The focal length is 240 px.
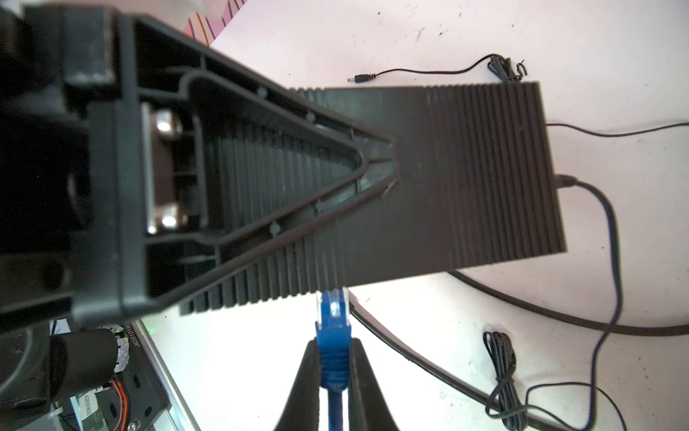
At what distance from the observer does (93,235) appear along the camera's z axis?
1.97 inches

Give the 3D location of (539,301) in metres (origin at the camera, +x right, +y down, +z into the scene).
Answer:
(0.181, 0.070, 0.208)

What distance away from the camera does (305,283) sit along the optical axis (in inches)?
3.07

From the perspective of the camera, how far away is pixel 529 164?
9.3 centimetres

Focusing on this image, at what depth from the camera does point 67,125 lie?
54 mm

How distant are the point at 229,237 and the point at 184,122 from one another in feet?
0.103

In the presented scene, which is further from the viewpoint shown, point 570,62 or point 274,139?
point 570,62

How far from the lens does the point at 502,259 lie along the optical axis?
89mm

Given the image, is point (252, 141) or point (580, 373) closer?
point (252, 141)

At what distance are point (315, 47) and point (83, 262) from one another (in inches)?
15.12

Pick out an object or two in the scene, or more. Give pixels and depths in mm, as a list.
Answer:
- blue plug (332, 317): 89 mm

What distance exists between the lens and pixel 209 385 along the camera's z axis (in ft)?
0.882

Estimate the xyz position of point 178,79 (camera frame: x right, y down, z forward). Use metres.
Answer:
(-0.040, -0.033, 0.063)

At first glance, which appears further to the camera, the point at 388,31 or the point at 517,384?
the point at 388,31

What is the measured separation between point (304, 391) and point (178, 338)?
303 mm

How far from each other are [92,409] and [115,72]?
1.348 ft

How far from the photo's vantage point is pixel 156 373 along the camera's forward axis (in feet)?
0.948

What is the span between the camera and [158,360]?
294 millimetres
